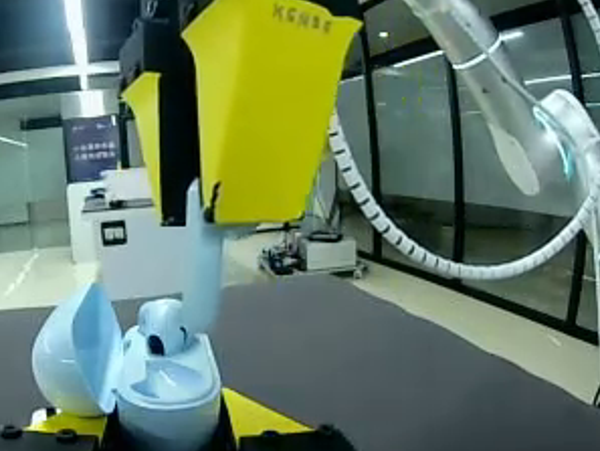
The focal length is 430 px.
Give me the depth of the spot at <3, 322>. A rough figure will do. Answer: Looks like 0.5 metres.
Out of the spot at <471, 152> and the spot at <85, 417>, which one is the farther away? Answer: My answer is the spot at <471, 152>.
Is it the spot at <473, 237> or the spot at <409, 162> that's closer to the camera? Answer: Closer: the spot at <473, 237>
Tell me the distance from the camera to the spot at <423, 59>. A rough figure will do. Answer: Looks like 3.1 metres.
